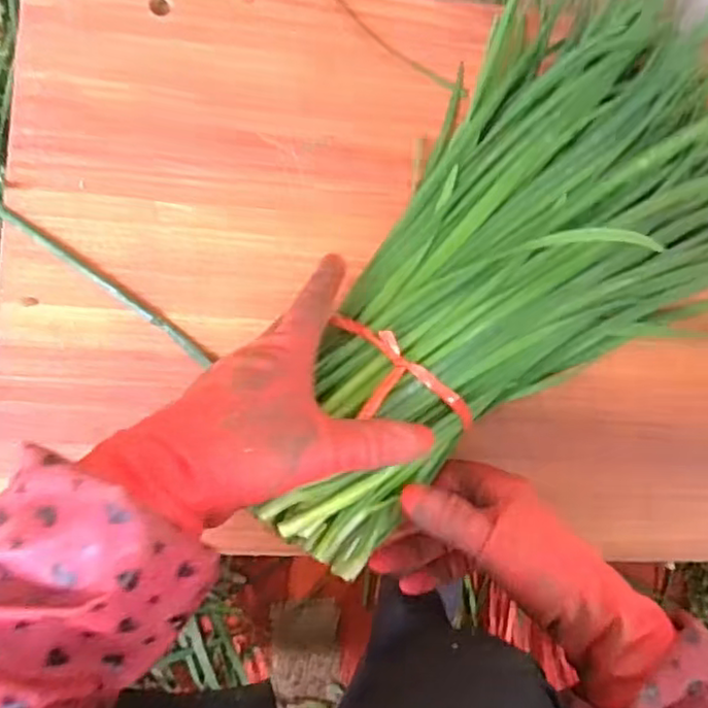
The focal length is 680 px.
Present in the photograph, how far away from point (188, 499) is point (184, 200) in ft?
0.84

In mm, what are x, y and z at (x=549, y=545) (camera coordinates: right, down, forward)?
(104, 102, 347)

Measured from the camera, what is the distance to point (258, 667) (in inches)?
27.24

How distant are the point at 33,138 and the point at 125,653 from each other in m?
0.33

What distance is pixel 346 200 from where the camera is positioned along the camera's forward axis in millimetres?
474

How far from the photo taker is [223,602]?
2.274 feet

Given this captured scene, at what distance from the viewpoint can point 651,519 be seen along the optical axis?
1.485 ft

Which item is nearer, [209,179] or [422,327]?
[422,327]

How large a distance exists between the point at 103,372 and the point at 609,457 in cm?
33.9

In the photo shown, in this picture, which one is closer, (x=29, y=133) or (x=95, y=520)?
(x=95, y=520)

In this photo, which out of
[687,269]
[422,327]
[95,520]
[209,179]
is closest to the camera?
[95,520]

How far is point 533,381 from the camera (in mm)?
392

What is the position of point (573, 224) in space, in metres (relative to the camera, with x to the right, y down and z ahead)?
(0.129, -0.075, 0.395)

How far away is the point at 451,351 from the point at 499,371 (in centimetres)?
3.3

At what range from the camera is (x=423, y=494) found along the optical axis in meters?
0.35

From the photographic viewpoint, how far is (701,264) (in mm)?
442

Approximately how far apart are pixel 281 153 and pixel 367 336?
175 mm

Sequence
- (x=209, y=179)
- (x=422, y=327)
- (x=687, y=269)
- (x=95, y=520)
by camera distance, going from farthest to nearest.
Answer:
(x=209, y=179) → (x=687, y=269) → (x=422, y=327) → (x=95, y=520)

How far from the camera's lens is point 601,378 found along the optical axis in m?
0.46

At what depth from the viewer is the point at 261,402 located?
0.31 meters

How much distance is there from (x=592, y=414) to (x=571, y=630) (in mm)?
176

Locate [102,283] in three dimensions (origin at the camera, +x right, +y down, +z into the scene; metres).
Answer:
(-0.154, -0.041, 0.457)
